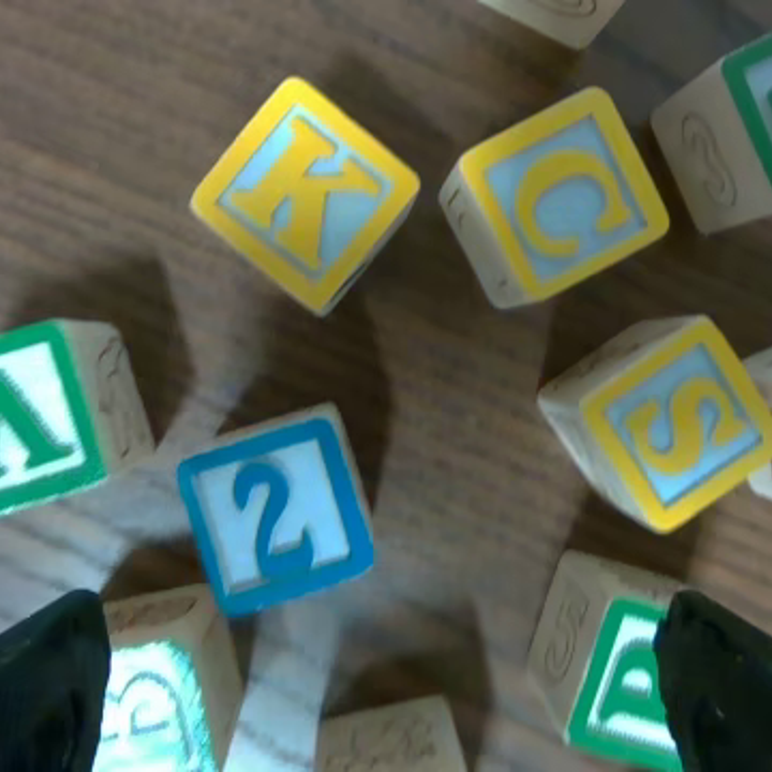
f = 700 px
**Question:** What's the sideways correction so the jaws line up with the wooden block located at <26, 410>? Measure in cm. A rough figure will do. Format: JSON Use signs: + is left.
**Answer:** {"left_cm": 6}

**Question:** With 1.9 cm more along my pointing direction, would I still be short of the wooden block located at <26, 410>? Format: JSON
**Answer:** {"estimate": true}

